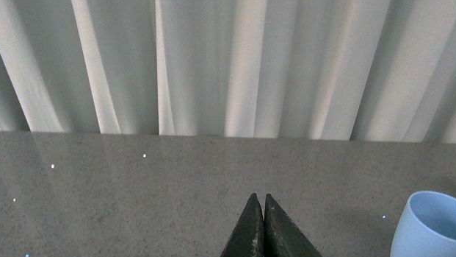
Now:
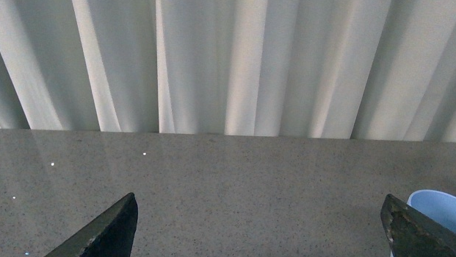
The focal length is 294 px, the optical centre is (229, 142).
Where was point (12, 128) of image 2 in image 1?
[12, 130]
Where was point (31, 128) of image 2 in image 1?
[32, 130]
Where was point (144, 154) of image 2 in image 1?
[144, 156]
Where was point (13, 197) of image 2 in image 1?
[13, 199]
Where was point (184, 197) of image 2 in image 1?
[184, 199]
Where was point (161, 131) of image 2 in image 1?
[161, 132]
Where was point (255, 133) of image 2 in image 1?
[254, 134]
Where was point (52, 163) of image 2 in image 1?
[52, 165]
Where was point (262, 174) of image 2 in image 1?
[262, 175]
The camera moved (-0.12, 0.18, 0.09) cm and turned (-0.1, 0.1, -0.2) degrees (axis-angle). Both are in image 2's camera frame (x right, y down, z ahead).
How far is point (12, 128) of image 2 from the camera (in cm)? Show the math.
In image 1: (12, 130)
Lens distortion: small
With the camera's turn undone = (12, 130) rotated by (0.1, -0.1, 0.2) degrees = (11, 129)
Parallax in x = 11 - 12 = -1 px, too small to triangulate
Depth by eye ≈ 66.3 cm
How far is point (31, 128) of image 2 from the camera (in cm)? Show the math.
In image 1: (32, 130)
Lens distortion: small
With the camera's turn undone = (32, 130) rotated by (0.1, -0.1, 0.2) degrees = (31, 129)
Parallax in y = 129 - 128 = 1 px, too small to triangulate
Depth by eye ≈ 65.3 cm
